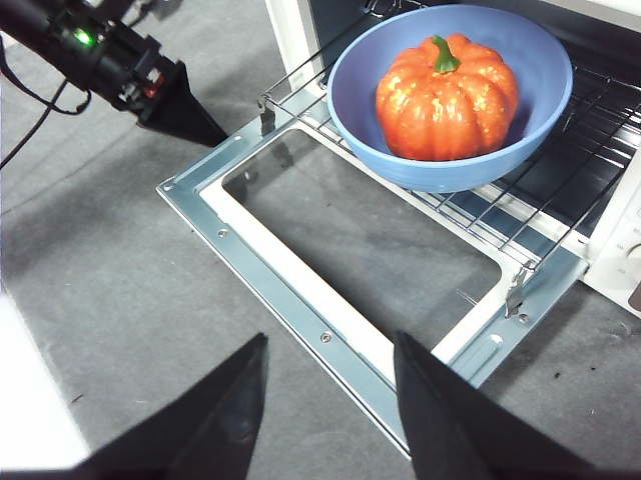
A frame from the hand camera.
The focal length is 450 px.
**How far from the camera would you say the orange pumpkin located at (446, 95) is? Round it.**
25 centimeters

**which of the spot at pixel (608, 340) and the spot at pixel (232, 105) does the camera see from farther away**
The spot at pixel (232, 105)

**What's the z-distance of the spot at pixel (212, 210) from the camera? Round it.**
36 centimeters

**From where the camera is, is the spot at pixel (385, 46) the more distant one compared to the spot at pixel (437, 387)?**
Yes

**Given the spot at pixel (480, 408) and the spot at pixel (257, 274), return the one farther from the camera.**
The spot at pixel (257, 274)

